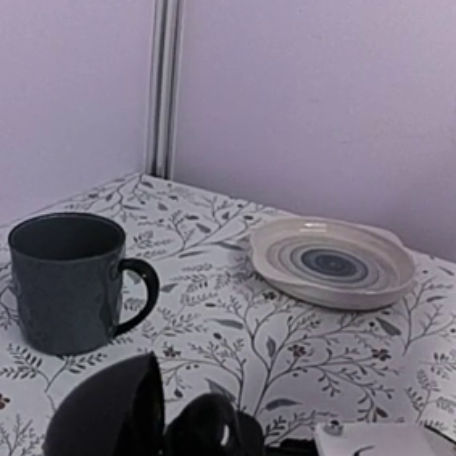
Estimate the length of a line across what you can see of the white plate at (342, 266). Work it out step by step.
Real span ≈ 17.6 cm
Edge pixels: (251, 251), (412, 276)
Span in pixels = √((412 - 251)² + (276 - 251)²) = 163 px
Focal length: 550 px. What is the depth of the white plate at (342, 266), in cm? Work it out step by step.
Depth = focal length × real span / span in pixels = 550 × 17.6 / 163 = 59.4 cm
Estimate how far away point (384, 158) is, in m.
0.691
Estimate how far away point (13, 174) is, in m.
0.619
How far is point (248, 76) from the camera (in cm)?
74.1
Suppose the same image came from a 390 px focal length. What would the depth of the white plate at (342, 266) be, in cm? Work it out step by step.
Depth = focal length × real span / span in pixels = 390 × 17.6 / 163 = 42.1 cm
